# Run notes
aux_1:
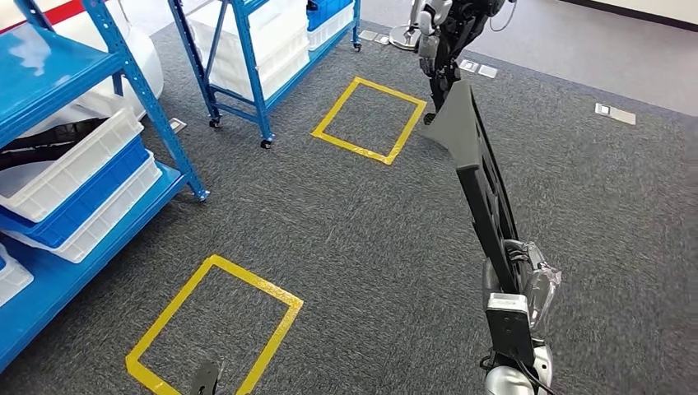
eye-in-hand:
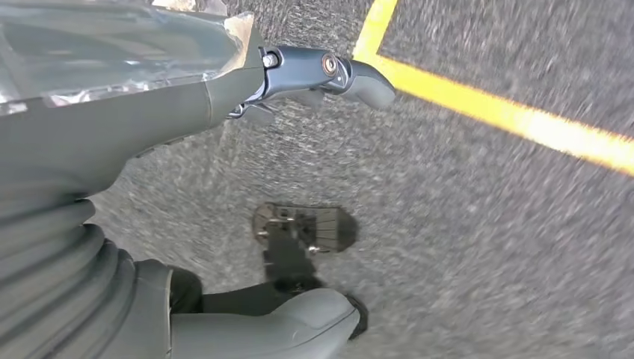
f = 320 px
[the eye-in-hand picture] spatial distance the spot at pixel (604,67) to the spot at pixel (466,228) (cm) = 18.6
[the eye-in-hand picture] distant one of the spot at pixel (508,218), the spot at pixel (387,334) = spot at pixel (387,334)
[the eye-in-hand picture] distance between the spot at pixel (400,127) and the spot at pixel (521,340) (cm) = 27.1
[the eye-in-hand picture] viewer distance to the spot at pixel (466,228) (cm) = 33.6
